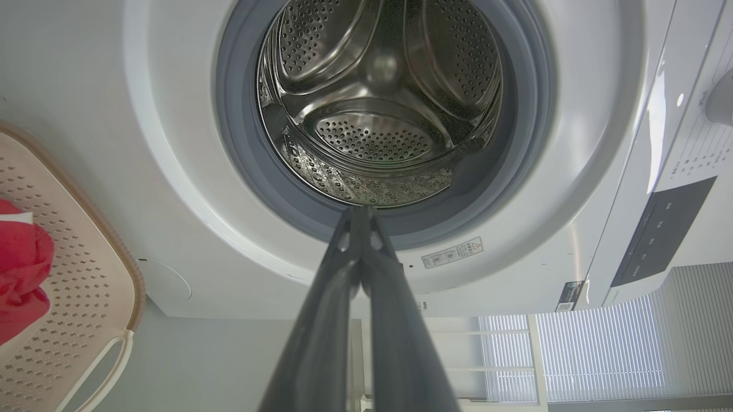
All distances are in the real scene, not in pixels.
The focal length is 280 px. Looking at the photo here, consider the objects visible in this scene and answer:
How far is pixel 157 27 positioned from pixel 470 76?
1.776ft

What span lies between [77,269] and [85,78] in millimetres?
251

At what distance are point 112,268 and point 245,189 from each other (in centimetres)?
20.7

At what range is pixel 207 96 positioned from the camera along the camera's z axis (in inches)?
12.01

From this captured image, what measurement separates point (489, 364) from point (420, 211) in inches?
86.87

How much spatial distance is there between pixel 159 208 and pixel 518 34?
0.457 metres

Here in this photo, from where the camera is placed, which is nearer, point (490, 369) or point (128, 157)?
point (128, 157)

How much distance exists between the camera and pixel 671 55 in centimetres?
22.4

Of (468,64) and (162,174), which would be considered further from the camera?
(468,64)

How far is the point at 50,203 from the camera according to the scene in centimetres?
31.6

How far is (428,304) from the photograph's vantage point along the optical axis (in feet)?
1.400

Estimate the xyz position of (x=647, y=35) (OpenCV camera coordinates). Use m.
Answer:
(0.232, -0.134, 0.218)

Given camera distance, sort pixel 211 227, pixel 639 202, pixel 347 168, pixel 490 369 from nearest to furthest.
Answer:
pixel 639 202
pixel 211 227
pixel 347 168
pixel 490 369

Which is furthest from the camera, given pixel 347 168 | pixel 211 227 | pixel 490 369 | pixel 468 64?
pixel 490 369

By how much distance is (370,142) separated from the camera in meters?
0.729

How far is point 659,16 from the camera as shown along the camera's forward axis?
210 millimetres

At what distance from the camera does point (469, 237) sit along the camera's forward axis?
37.3 cm

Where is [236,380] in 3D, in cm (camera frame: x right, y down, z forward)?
(-34.0, 48.4, 74.6)

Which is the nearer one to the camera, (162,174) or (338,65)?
(162,174)

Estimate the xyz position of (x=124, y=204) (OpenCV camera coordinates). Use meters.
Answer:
(-0.326, 0.008, 0.379)

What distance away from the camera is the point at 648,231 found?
0.328m

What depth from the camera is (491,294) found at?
1.315 ft

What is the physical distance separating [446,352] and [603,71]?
2286mm
